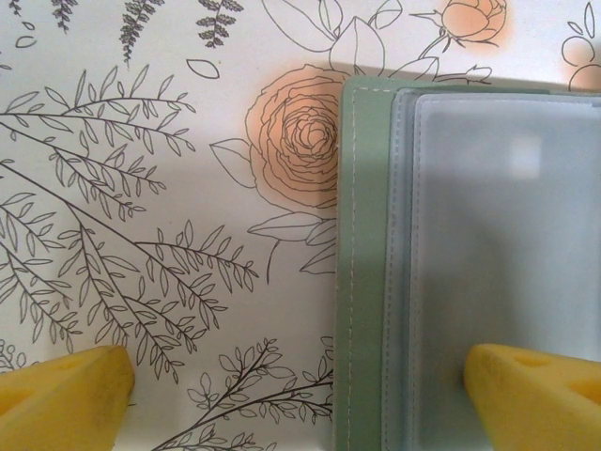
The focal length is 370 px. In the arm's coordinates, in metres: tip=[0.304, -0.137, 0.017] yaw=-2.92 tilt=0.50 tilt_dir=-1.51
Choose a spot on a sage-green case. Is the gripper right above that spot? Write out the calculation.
Sage-green case: pixel (365, 283)
Spot straight below the gripper: (309, 354)
Gap right in the image ≈ 0.014 m
Gap up in the image ≈ 0.019 m
Image right, in the arm's axes = (cos(yaw), sin(yaw)) = (cos(-2.92), sin(-2.92)) = (-0.976, -0.220)
Image up, in the arm's axes = (-sin(yaw), cos(yaw)) = (0.220, -0.976)
Move = gap right * image right + gap up * image up = 0.014 * (-0.976, -0.220) + 0.019 * (0.220, -0.976) = (-0.009, -0.022) m
Goal = tip + move = (0.304, -0.137) + (-0.009, -0.022) = (0.295, -0.159) m
Distance to move = sqrt((-0.009)^2 + (-0.022)^2) = 0.024 m
Lined up (within 0.02 m)? 0.024 >= 0.02, so no
